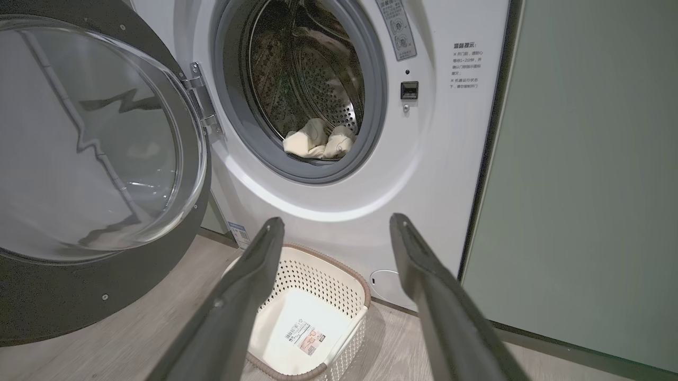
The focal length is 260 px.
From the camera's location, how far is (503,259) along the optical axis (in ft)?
1.286

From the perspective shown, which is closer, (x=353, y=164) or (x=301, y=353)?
(x=353, y=164)

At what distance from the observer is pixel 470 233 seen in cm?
40.2

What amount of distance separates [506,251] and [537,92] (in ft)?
0.757

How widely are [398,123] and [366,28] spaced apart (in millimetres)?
127

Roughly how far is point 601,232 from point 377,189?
30.0 cm

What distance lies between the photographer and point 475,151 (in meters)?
0.325

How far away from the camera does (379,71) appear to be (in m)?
0.339

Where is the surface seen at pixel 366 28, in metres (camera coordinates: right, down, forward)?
(0.036, -0.201, 0.317)

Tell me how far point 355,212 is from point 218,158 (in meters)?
0.336

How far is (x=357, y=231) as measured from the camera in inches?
19.90

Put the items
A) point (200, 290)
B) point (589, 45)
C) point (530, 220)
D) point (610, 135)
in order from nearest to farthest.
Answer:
point (589, 45)
point (610, 135)
point (530, 220)
point (200, 290)

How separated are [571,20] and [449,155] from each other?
0.174 meters

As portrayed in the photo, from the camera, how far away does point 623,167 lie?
0.264m

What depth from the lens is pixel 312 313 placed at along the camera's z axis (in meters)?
0.610

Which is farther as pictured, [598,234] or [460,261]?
[460,261]

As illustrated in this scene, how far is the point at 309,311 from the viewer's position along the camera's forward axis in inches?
24.16

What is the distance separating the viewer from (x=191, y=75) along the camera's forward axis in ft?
1.613

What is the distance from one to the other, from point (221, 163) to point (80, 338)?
623 millimetres

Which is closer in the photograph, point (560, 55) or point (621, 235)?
point (560, 55)

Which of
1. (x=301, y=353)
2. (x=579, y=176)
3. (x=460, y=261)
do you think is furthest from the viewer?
(x=301, y=353)

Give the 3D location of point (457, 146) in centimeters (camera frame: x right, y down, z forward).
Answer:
(15.4, -5.7, 33.1)

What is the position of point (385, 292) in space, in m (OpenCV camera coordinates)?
(0.105, 0.226, 0.576)
